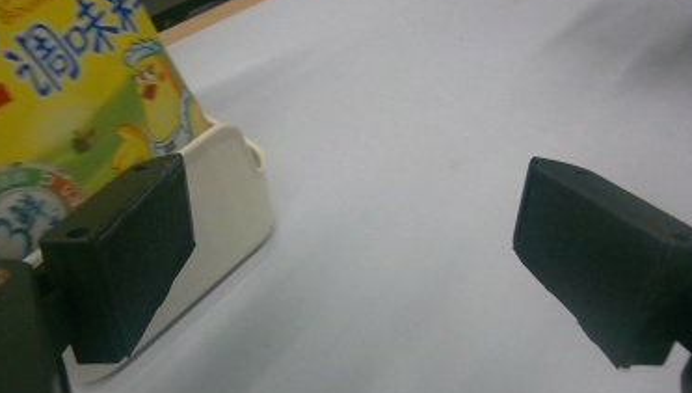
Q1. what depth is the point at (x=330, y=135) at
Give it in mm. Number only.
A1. 294

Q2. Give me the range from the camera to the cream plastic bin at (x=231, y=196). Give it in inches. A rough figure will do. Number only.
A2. 8

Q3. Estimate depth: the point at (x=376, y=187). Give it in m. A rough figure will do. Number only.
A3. 0.25

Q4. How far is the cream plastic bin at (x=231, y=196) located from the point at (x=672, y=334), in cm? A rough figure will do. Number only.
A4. 17

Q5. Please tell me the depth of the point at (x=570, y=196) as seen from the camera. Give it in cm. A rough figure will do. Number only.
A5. 8

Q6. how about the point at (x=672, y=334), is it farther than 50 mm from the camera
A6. Yes.

